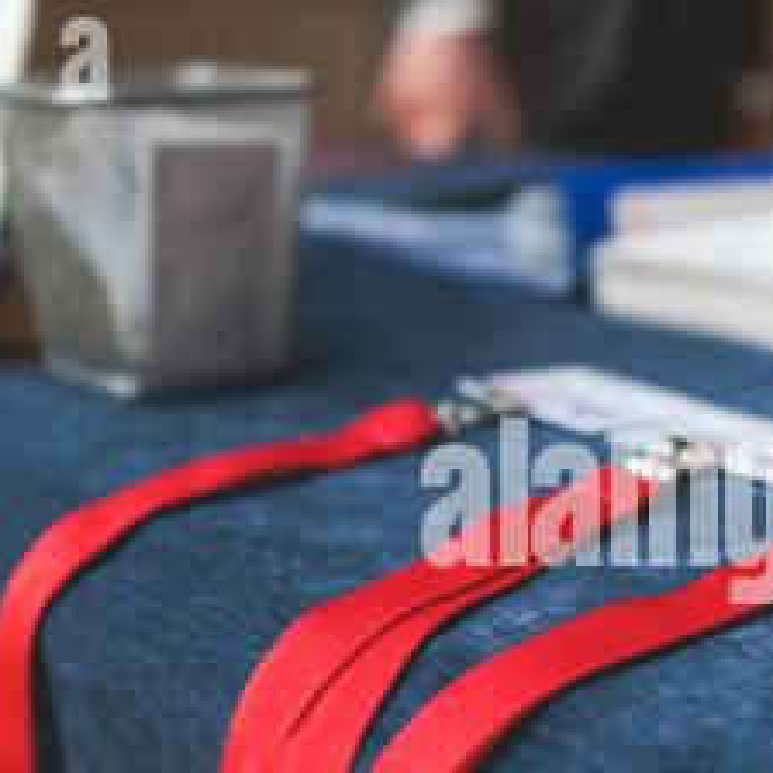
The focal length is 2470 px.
Before the grasp: does the metal pen holder fit within a 200 millimetres grip aperture? (Y/N)
=> Y
